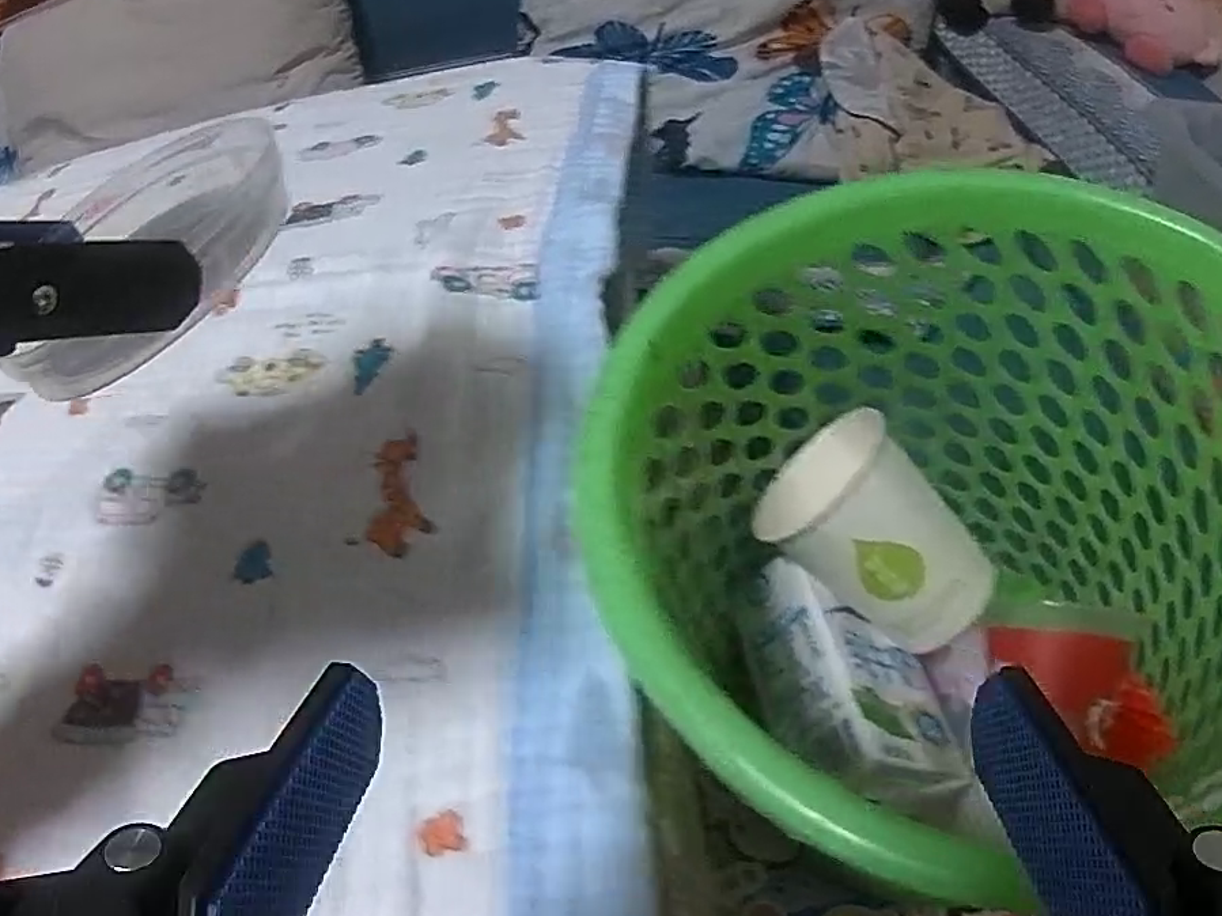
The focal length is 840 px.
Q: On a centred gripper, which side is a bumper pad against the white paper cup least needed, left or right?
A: left
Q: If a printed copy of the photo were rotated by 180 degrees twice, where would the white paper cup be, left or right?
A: right
